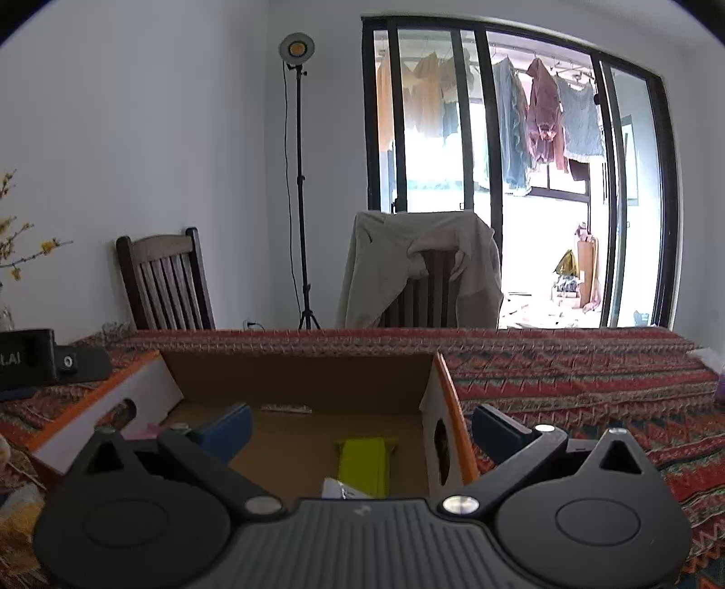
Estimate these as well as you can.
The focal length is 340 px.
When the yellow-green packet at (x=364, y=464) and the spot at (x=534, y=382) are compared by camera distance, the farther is the spot at (x=534, y=382).
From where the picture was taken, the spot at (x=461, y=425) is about 20.9 cm away.
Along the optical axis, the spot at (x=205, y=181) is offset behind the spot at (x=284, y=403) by 79.5 cm.
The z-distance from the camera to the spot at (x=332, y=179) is 173.8 cm.
